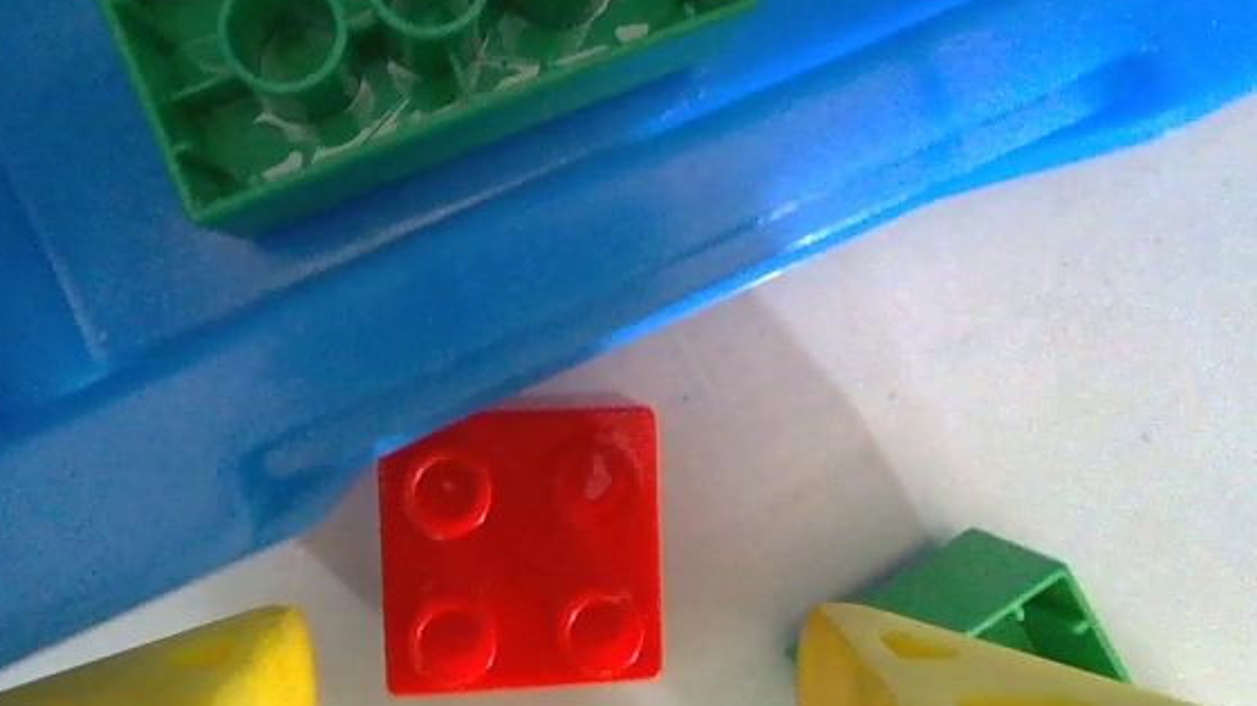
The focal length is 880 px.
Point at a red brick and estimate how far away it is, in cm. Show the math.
Location: (523, 547)
Edge pixels: (515, 409), (528, 689)
Apparent size = √((528 - 515)² + (689 - 409)²) = 280 px
Physical size ≈ 3.1 cm
Depth = focal length × physical size / apparent size = 880 × 3.1 / 280 = 9.7 cm
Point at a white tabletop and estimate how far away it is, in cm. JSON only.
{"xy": [1078, 303], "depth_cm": 12.5}
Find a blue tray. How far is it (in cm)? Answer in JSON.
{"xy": [162, 462], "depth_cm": 6.0}
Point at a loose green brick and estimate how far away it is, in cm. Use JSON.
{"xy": [978, 601], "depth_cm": 10.6}
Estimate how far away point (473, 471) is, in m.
0.095
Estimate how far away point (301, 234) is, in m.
0.111
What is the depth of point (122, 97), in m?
0.109
